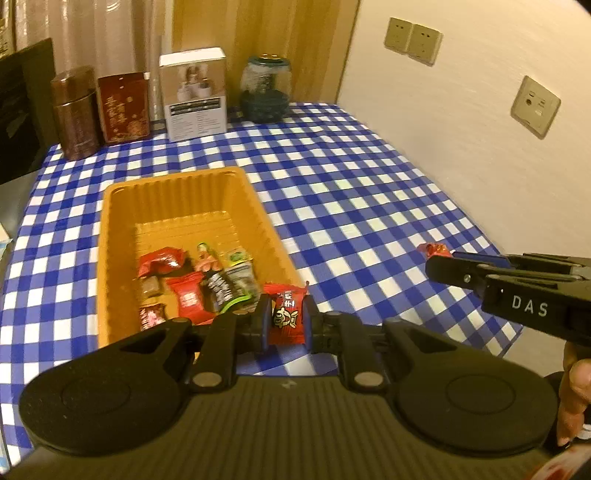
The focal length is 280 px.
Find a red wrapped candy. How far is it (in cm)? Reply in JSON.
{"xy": [286, 318], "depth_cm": 13.4}
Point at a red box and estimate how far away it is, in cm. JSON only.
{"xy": [123, 106], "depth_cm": 46.9}
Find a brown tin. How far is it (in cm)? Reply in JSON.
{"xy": [76, 115], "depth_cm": 41.1}
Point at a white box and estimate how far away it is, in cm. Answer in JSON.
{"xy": [193, 94], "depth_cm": 50.0}
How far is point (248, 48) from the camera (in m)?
0.590
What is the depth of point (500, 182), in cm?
42.3
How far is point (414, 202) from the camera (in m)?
0.518
